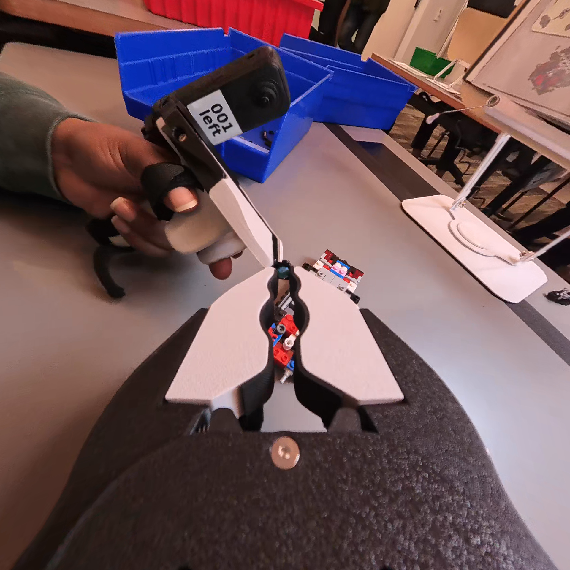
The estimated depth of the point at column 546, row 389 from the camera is 252 millimetres.
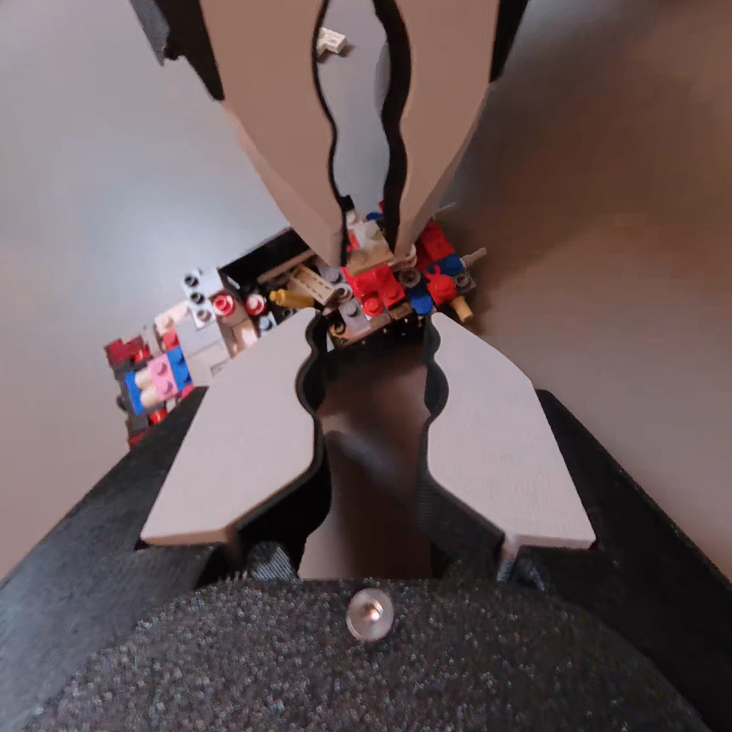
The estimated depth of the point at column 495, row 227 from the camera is 155 millimetres.
